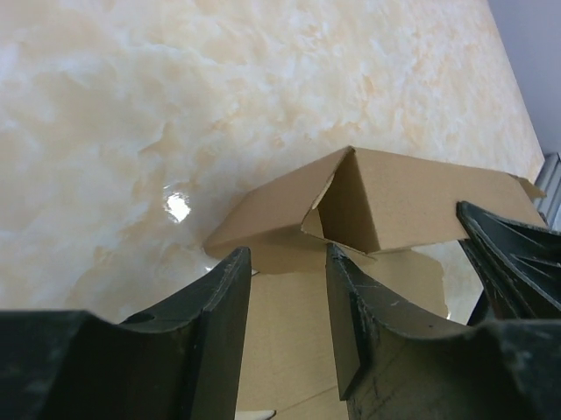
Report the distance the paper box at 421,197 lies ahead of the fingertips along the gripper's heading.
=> About 4.0 centimeters, forward only.
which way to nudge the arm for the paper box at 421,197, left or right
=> Right, as far as I can tell.
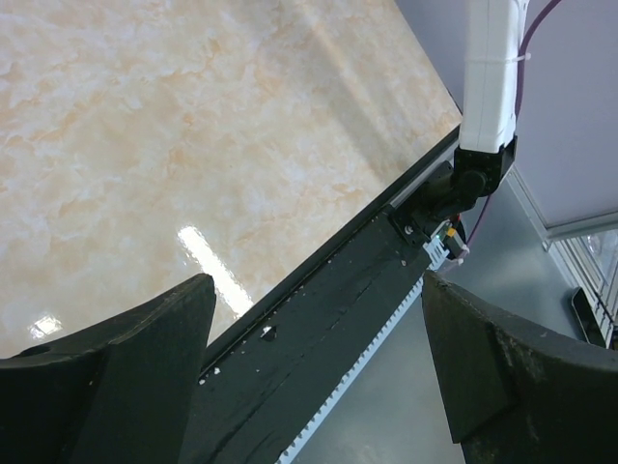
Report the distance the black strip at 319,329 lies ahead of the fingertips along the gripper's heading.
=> About 11.6 centimeters, forward only.
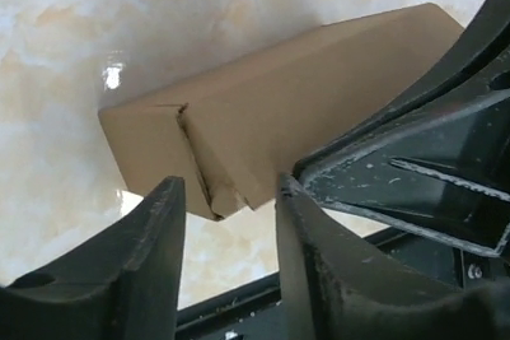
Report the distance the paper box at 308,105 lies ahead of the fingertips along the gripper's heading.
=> About 6.1 centimeters, forward only.
